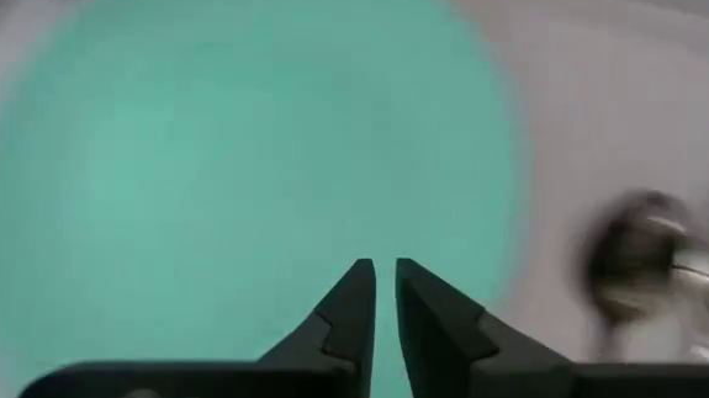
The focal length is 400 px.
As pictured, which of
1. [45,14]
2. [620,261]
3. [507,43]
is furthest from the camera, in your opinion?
[45,14]

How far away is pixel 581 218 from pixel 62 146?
239 millimetres

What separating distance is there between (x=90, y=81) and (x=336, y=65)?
125 millimetres

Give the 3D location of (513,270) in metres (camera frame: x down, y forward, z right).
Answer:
(0.029, 0.163, 0.064)

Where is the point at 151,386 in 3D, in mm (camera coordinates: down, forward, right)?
(16, 34, -18)

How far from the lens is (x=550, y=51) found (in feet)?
0.631

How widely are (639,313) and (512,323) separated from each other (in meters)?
0.049

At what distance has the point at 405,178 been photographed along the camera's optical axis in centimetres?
17.6

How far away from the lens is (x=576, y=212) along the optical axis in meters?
0.169

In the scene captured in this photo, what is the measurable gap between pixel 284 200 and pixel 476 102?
0.096m

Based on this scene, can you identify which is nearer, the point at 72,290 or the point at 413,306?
the point at 413,306

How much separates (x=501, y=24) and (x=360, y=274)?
16.4cm

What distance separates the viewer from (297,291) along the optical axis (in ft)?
0.543

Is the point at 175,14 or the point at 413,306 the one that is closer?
the point at 413,306

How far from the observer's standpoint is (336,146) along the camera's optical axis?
0.183m

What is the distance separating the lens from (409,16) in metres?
0.195

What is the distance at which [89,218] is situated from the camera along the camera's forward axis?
180mm

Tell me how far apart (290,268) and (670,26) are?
20.9 cm

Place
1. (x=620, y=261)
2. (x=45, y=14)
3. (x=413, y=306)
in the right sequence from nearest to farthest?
(x=413, y=306) < (x=620, y=261) < (x=45, y=14)

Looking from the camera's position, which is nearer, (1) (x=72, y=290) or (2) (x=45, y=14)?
(1) (x=72, y=290)

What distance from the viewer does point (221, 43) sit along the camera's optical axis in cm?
20.3

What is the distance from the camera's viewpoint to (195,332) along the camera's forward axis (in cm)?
16.2

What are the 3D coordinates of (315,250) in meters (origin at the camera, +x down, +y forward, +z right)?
(0.022, 0.170, -0.017)
